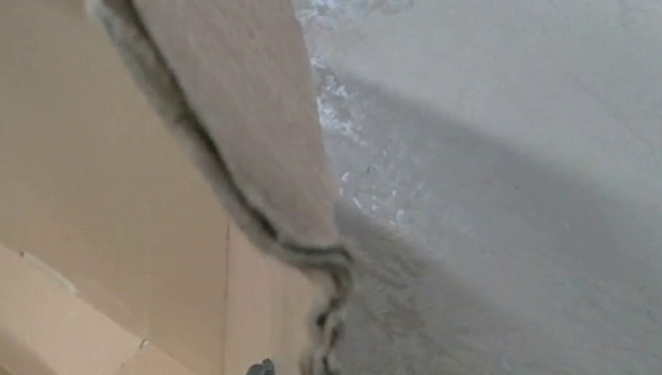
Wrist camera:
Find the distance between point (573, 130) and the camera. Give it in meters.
Looks like 0.366 m.
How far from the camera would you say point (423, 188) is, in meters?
0.379 m or so.
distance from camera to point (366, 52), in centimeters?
The camera is 42.6 cm from point (366, 52).
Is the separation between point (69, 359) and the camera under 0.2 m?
No.
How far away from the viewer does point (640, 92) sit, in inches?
Maybe 14.3 in.
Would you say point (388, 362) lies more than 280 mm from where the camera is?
Yes.
